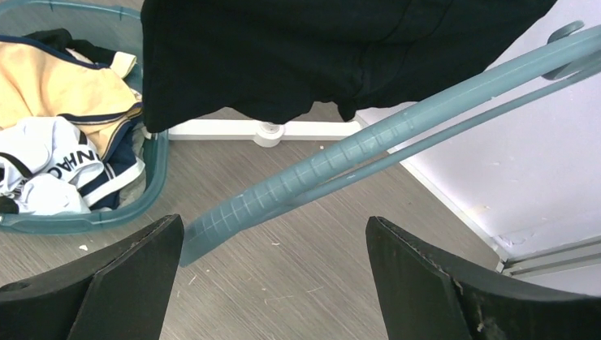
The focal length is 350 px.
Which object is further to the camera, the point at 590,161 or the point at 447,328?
the point at 590,161

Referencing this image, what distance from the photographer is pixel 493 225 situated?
2.324 feet

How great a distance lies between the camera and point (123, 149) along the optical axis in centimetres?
47.3

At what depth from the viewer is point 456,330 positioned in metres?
0.077

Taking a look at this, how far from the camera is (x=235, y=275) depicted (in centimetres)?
50.8

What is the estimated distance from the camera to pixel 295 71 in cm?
30.3

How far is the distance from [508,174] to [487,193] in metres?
0.061

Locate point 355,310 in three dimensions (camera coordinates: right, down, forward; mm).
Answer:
(85, 219, 546)

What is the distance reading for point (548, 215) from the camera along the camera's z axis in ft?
2.054

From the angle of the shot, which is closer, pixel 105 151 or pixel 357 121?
pixel 105 151

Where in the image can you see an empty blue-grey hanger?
[329,165]

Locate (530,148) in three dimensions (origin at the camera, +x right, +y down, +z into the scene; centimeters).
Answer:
(36.2, -3.4, 57.5)

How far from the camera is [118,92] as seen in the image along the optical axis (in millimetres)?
485

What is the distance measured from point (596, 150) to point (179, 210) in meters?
0.611

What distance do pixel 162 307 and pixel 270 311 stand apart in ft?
1.346

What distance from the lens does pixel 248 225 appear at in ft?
0.448

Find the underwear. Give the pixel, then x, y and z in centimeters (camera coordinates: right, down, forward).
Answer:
(329, 39), at (2.2, -10.1, 27.7)

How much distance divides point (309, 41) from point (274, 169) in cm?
35.3

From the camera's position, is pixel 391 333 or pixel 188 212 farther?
pixel 188 212
